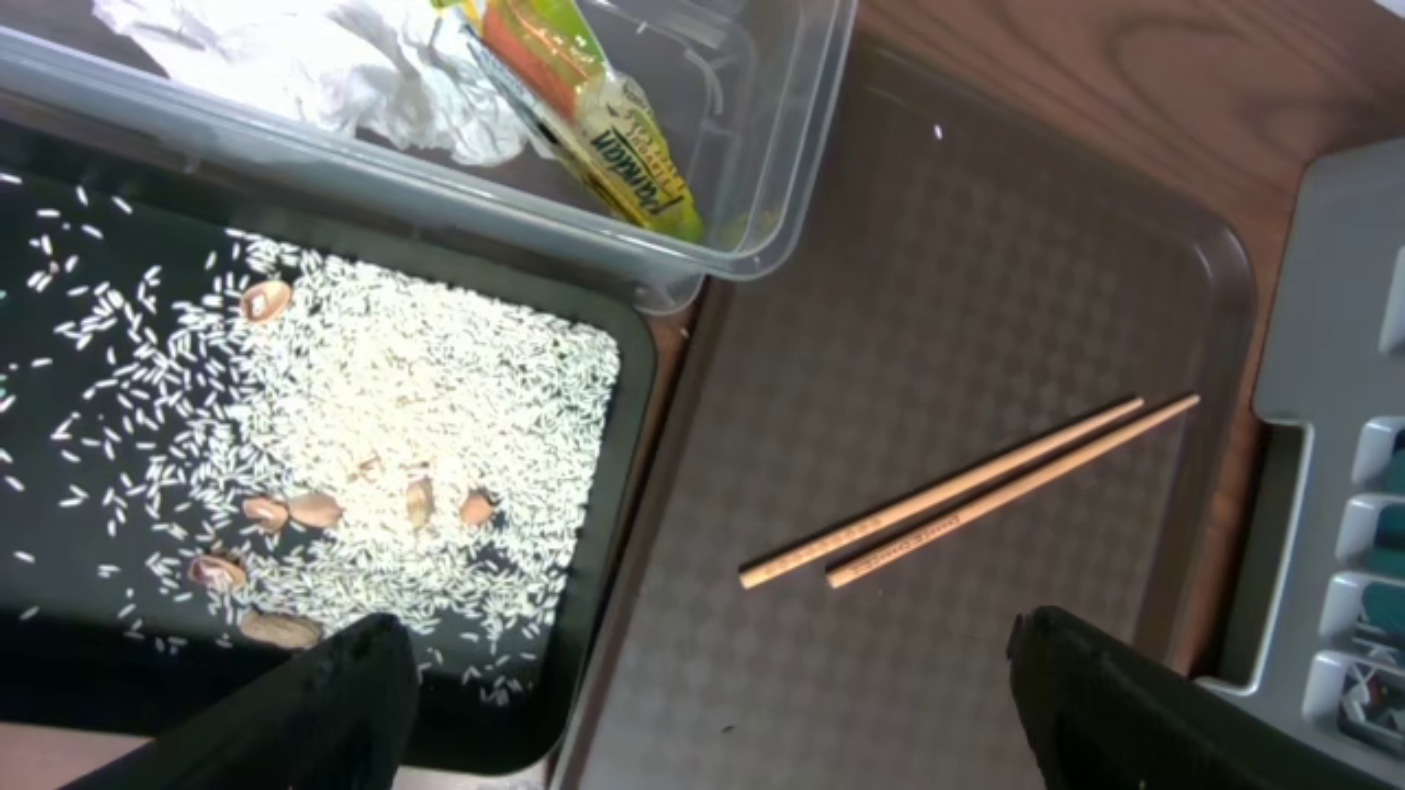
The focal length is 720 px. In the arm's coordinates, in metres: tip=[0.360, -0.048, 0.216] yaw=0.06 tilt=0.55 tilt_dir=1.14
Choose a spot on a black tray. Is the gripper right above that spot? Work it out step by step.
Black tray: pixel (91, 681)
Spot straight below the gripper: (560, 486)
Offset right in the picture ~ -0.168 m
Offset up in the picture ~ -0.068 m
Picture right, in the arm's axes = (cos(yaw), sin(yaw)) = (cos(0.06), sin(0.06)) = (0.998, 0.060)
Picture up, in the arm's axes = (-sin(yaw), cos(yaw)) = (-0.060, 0.998)
Move = offset right * picture right + offset up * picture up = -0.168 * (0.998, 0.060) + (-0.068) * (-0.060, 0.998) = (-0.164, -0.078) m
Goal = tip + move = (0.360, -0.048) + (-0.164, -0.078) = (0.196, -0.126) m
Length of the move = sqrt((-0.164)**2 + (-0.078)**2) = 0.182 m
Lined up (within 0.02 m)? 0.182 >= 0.02, so no
